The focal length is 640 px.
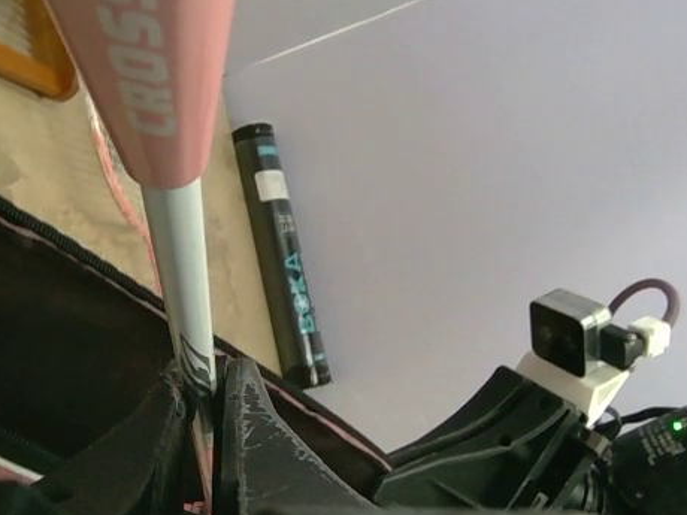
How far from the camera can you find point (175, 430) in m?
0.104

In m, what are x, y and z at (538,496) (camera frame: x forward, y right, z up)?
(0.374, 0.107, -0.134)

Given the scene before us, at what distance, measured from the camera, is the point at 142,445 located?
92mm

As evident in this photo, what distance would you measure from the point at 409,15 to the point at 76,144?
0.593 m

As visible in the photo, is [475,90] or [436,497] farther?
[475,90]

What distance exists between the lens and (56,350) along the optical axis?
23.4cm

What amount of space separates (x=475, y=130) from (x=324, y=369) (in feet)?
1.283

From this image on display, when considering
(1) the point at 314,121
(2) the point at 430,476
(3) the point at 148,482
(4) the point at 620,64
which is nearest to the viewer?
(3) the point at 148,482

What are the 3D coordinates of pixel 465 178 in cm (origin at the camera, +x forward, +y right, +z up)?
(92.0, 16.3, 10.9)

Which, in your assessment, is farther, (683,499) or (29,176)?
(29,176)

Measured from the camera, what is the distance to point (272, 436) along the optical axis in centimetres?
10.0

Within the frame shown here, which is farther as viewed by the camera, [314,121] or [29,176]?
[314,121]

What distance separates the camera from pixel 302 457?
93 millimetres

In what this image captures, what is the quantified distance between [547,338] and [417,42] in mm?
652

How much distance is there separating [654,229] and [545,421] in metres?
0.573

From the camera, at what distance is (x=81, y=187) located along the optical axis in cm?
52.9

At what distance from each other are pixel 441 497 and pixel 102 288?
22.7 centimetres

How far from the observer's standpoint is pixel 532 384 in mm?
396

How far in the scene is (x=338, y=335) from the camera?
3.071 ft

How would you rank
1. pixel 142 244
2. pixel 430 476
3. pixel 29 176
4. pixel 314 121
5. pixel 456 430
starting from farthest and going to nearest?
pixel 314 121
pixel 142 244
pixel 29 176
pixel 456 430
pixel 430 476

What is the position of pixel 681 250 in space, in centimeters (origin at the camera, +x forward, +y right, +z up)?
(85.1, 41.0, 0.8)

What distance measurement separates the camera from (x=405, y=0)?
94.4 cm

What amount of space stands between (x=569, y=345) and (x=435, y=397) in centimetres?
51.6
